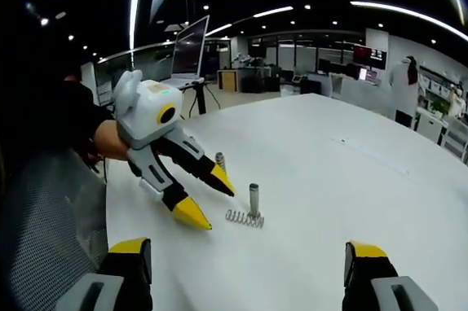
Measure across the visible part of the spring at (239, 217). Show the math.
Real span ≈ 5.6 cm
Edge pixels: (225, 214), (263, 223)
Apparent span = sqrt((263 - 225)^2 + (223 - 214)^2) = 39 px
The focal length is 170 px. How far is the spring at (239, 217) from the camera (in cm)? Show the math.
Distance from the camera = focal length * real span / apparent span = 170 * 5.6 / 39 = 24.4 cm
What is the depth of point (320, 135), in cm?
47.0
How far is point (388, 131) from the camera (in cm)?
53.3
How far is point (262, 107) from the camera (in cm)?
72.4
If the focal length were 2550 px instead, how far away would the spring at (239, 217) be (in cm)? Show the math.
Distance from the camera = focal length * real span / apparent span = 2550 * 5.6 / 39 = 366.2 cm
